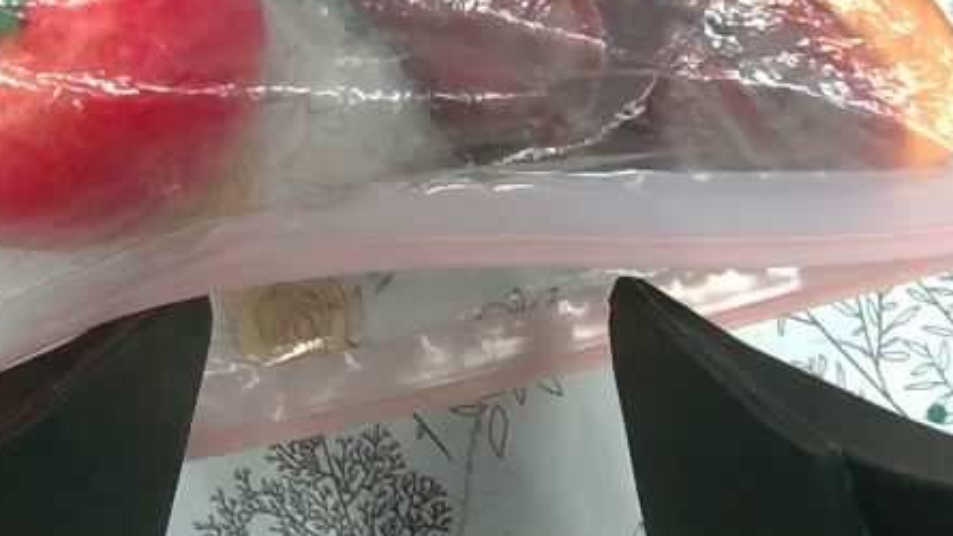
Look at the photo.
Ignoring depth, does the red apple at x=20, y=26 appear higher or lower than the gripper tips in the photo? higher
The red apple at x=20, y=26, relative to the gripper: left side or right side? left
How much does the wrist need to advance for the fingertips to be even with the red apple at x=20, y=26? ~20 millimetres
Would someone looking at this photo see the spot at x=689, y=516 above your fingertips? no
